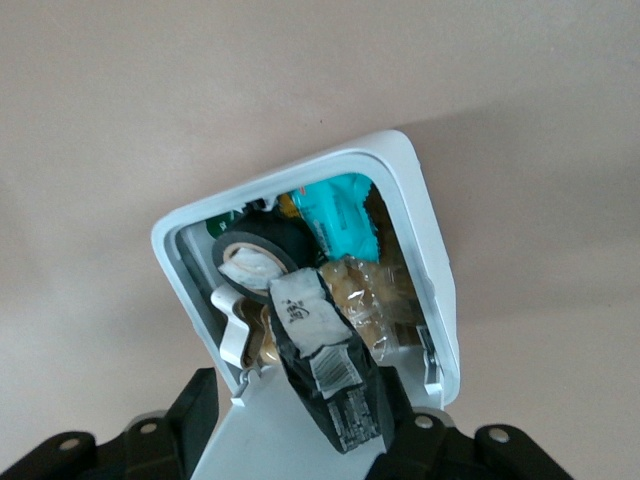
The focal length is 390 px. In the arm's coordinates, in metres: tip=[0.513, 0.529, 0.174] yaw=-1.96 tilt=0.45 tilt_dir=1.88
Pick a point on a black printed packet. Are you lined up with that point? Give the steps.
Black printed packet: at (334, 386)
Spot straight below the gripper: (308, 362)
Gap right in the picture ~ 0.013 m
Gap up in the picture ~ -0.012 m
Picture right, in the arm's axes = (cos(yaw), sin(yaw)) = (cos(-1.96), sin(-1.96)) = (-0.379, -0.925)
Picture up, in the arm's axes = (-sin(yaw), cos(yaw)) = (0.925, -0.379)
Move = gap right * picture right + gap up * picture up = 0.013 * (-0.379, -0.925) + (-0.012) * (0.925, -0.379) = (-0.016, -0.007) m
Goal = tip + move = (0.513, 0.529) + (-0.016, -0.007) = (0.497, 0.522) m
Distance to move = sqrt((-0.016)**2 + (-0.007)**2) = 0.017 m
Lined up (within 0.02 m)? 0.017 < 0.02, so yes
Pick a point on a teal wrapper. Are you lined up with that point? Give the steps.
Teal wrapper: at (340, 215)
Spot straight below the gripper: (308, 362)
Gap right in the picture ~ 0.001 m
Gap up in the picture ~ 0.056 m
Picture right, in the arm's axes = (cos(yaw), sin(yaw)) = (cos(-1.96), sin(-1.96)) = (-0.379, -0.925)
Picture up, in the arm's axes = (-sin(yaw), cos(yaw)) = (0.925, -0.379)
Move = gap right * picture right + gap up * picture up = 0.001 * (-0.379, -0.925) + 0.056 * (0.925, -0.379) = (0.051, -0.022) m
Goal = tip + move = (0.513, 0.529) + (0.051, -0.022) = (0.564, 0.507) m
Distance to move = sqrt(0.051**2 + (-0.022)**2) = 0.056 m
Lined up (within 0.02 m)? 0.056 >= 0.02, so no
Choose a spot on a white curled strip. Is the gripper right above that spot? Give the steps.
White curled strip: at (233, 326)
Spot straight below the gripper: (308, 362)
Gap right in the picture ~ -0.065 m
Gap up in the picture ~ -0.021 m, after correcting for the viewing angle (in raw pixels, the point is above the landing spot)
Picture right, in the arm's axes = (cos(yaw), sin(yaw)) = (cos(-1.96), sin(-1.96)) = (-0.379, -0.925)
Picture up, in the arm's axes = (-sin(yaw), cos(yaw)) = (0.925, -0.379)
Move = gap right * picture right + gap up * picture up = -0.065 * (-0.379, -0.925) + (-0.021) * (0.925, -0.379) = (0.005, 0.068) m
Goal = tip + move = (0.513, 0.529) + (0.005, 0.068) = (0.518, 0.597) m
Distance to move = sqrt(0.005**2 + 0.068**2) = 0.068 m
Lined up (within 0.02 m)? 0.068 >= 0.02, so no
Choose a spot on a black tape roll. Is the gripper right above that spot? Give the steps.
Black tape roll: at (255, 251)
Spot straight below the gripper: (308, 362)
Gap right in the picture ~ -0.043 m
Gap up in the picture ~ 0.033 m
Picture right, in the arm's axes = (cos(yaw), sin(yaw)) = (cos(-1.96), sin(-1.96)) = (-0.379, -0.925)
Picture up, in the arm's axes = (-sin(yaw), cos(yaw)) = (0.925, -0.379)
Move = gap right * picture right + gap up * picture up = -0.043 * (-0.379, -0.925) + 0.033 * (0.925, -0.379) = (0.047, 0.027) m
Goal = tip + move = (0.513, 0.529) + (0.047, 0.027) = (0.560, 0.556) m
Distance to move = sqrt(0.047**2 + 0.027**2) = 0.054 m
Lined up (within 0.02 m)? 0.054 >= 0.02, so no
